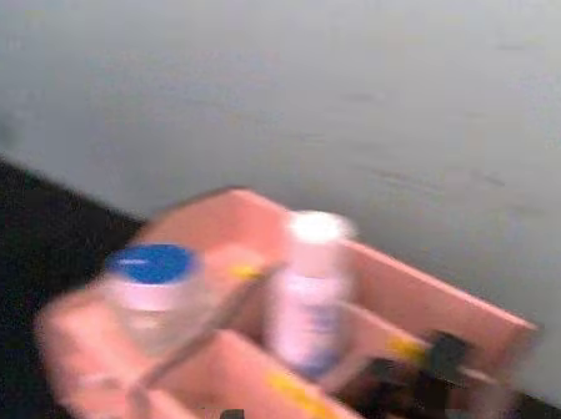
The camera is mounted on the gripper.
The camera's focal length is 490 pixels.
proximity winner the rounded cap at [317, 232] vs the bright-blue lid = rounded cap
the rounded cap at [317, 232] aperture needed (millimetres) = 30
